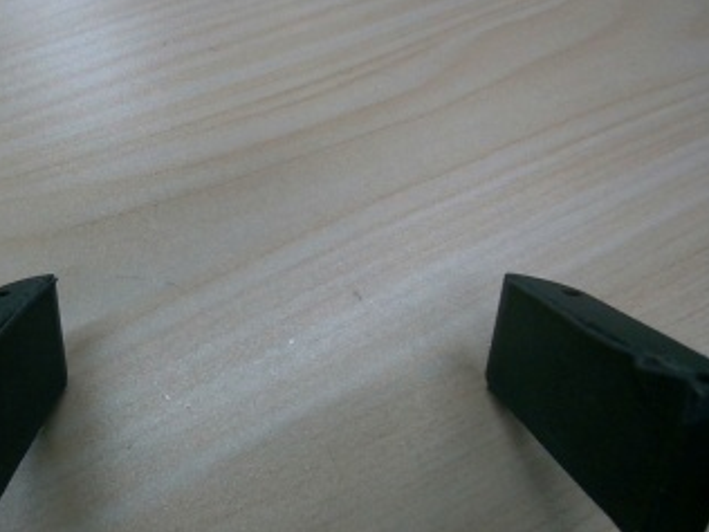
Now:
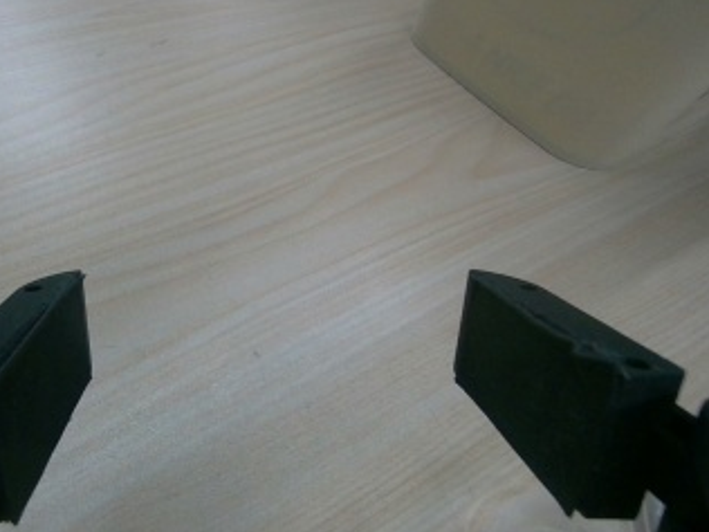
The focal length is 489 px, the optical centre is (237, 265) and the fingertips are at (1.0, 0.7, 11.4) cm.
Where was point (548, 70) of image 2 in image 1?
out of view
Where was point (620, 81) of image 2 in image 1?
out of view
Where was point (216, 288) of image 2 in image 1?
[293, 195]
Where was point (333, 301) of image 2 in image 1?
[476, 217]
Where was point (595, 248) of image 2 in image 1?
out of view
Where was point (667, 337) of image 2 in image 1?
out of view
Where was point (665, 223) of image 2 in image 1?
out of view
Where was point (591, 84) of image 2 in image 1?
out of view
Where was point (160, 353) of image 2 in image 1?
[207, 289]
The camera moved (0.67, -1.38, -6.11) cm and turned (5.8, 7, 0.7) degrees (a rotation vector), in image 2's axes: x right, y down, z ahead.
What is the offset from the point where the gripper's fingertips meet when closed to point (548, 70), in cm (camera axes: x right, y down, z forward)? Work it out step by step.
Same point in image 1: out of view, so can't triangulate
Depth ≈ 23.1 cm
Right of the camera ≈ 14.9 cm
Down from the camera ≈ -9.3 cm
From the fingertips = (right, down, depth) − fingertips = (14.9, -9.3, 23.1) − (1.0, 0.7, 11.4) = (13.9, -10.0, 11.7) cm
If I closed now, would that point be between the fingertips? no
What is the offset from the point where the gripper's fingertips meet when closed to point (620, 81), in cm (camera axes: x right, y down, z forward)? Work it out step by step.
Same point in image 1: out of view, so can't triangulate
Depth ≈ 21.0 cm
Right of the camera ≈ 16.6 cm
Down from the camera ≈ -8.0 cm
From the fingertips = (right, down, depth) − fingertips = (16.6, -8.0, 21.0) − (1.0, 0.7, 11.4) = (15.6, -8.7, 9.6) cm
If I closed now, would that point be between the fingertips? no
